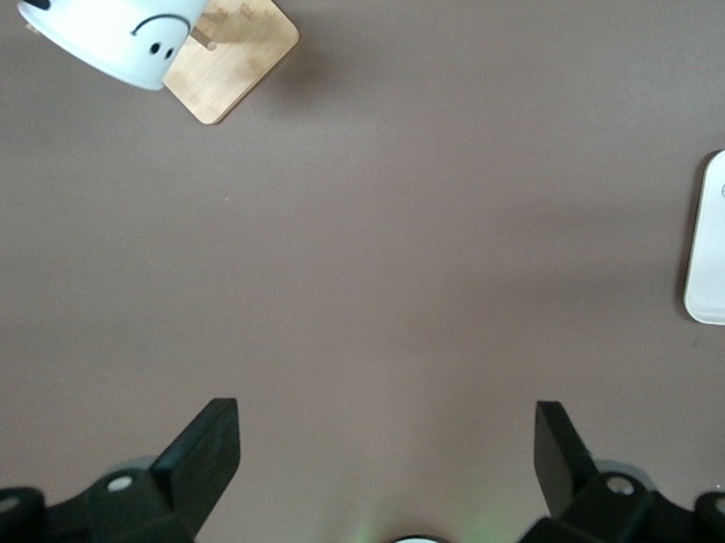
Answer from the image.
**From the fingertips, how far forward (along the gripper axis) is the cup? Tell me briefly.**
About 16.1 cm along the axis.

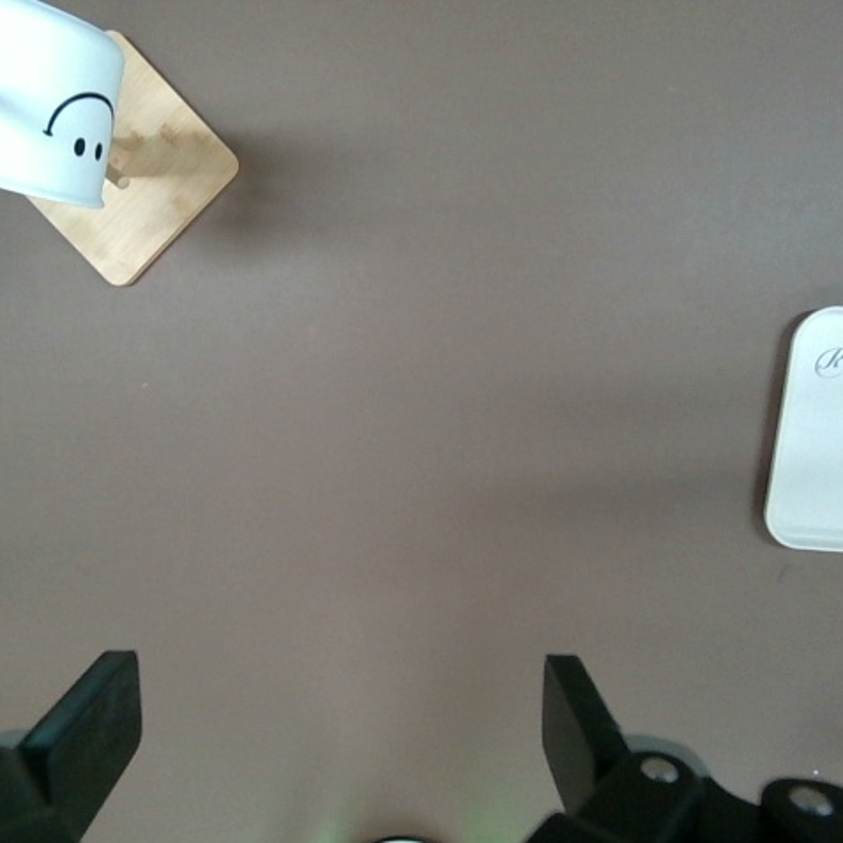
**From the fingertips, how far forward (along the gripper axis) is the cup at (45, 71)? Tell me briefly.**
About 16.7 cm along the axis.

